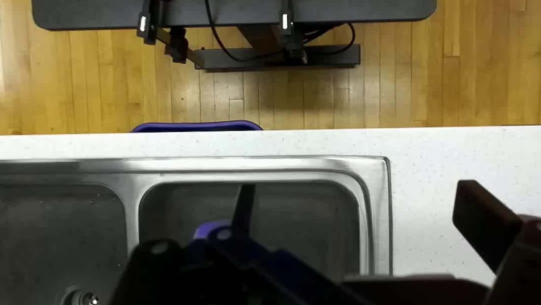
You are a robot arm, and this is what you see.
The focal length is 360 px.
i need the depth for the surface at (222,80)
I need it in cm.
Its depth is about 147cm.
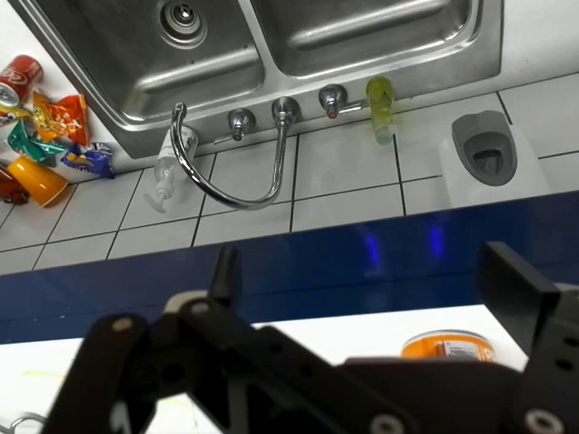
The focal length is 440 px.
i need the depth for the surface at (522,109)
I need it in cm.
Its depth is about 82cm.
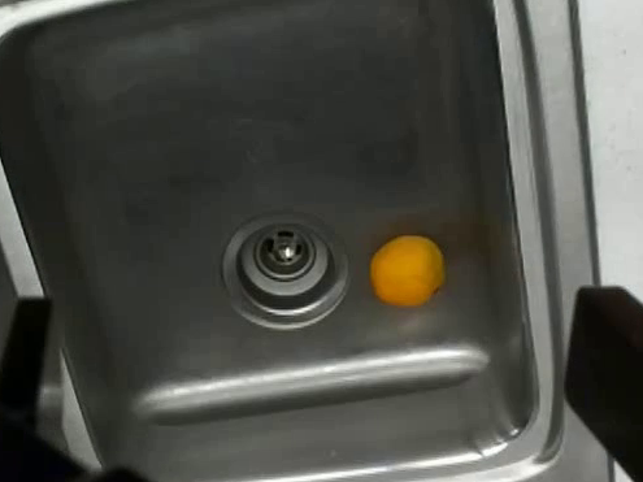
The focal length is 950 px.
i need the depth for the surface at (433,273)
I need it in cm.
Its depth is about 86cm.
